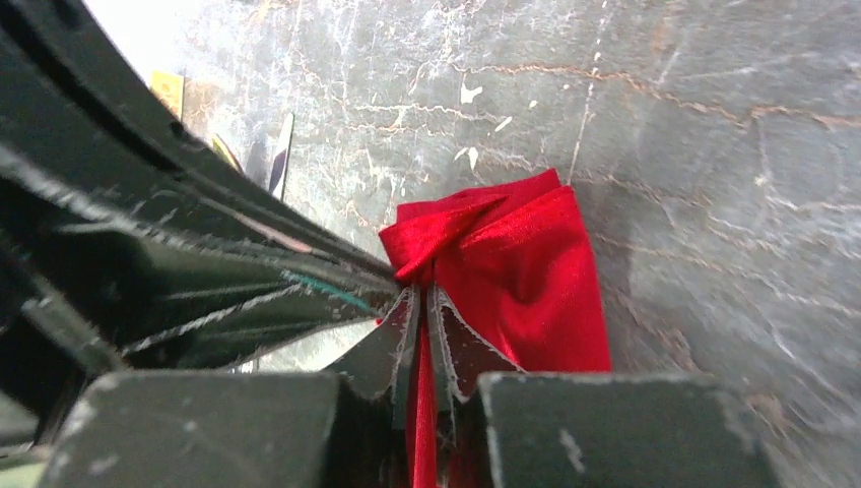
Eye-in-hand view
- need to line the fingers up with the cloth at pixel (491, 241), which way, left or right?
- right
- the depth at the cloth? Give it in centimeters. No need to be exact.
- 14 cm
